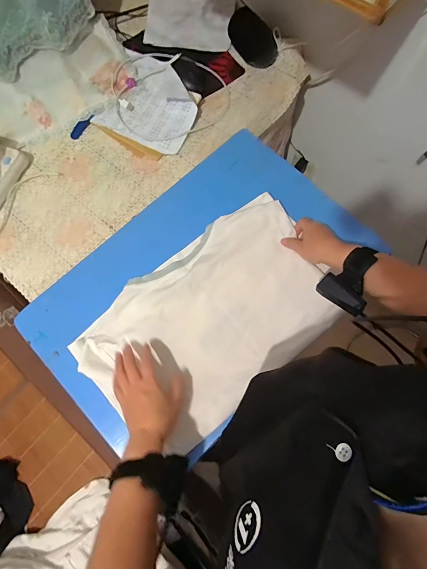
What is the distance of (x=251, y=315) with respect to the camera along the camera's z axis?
22.28 inches

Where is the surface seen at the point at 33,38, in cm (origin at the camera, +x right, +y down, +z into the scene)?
(-38.5, -52.6, 68.4)

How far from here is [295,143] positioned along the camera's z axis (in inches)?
40.68

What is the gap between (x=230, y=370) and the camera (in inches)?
21.23

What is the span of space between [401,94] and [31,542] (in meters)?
1.333

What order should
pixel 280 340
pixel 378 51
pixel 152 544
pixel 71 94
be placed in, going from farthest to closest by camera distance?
1. pixel 71 94
2. pixel 378 51
3. pixel 280 340
4. pixel 152 544

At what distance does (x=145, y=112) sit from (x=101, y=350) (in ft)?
1.733

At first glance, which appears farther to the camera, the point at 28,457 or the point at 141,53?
the point at 28,457

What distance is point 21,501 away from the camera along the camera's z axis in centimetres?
80.7

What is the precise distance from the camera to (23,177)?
0.684 meters

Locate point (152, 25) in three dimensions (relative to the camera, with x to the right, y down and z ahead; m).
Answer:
(-0.147, -0.622, 0.770)

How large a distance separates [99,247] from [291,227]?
0.378 metres

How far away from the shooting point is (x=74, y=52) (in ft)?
2.423

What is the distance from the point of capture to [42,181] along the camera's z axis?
0.679 metres

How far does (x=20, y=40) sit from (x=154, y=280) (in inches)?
23.66

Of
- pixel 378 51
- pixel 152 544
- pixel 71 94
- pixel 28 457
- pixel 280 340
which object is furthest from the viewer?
pixel 28 457

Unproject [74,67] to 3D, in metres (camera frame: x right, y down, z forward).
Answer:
(-0.316, -0.495, 0.729)

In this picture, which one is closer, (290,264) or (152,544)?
(152,544)

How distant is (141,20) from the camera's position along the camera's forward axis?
81.2cm

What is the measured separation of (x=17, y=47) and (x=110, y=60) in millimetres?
188

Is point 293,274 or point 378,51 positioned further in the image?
point 378,51

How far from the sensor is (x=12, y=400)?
34.87 inches

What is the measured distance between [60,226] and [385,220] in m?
0.934
